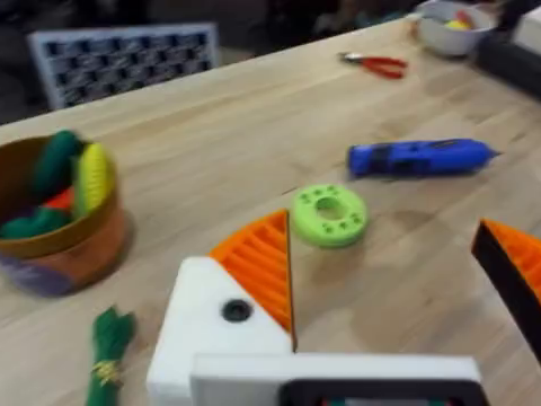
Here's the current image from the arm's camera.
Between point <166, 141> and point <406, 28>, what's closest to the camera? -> Of the two, point <166, 141> and point <406, 28>, the one nearest the camera is point <166, 141>.
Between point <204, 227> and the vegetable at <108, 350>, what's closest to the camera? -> Of the two, point <204, 227> and the vegetable at <108, 350>, the one nearest the camera is the vegetable at <108, 350>.
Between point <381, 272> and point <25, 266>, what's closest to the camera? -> Of the two, point <381, 272> and point <25, 266>, the one nearest the camera is point <25, 266>.
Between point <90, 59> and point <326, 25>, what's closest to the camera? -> Of the two, point <90, 59> and point <326, 25>, the one nearest the camera is point <90, 59>.
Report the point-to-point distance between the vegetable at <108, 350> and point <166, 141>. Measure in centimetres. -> The vector from the vegetable at <108, 350> to point <166, 141> has a length of 31.0 centimeters.
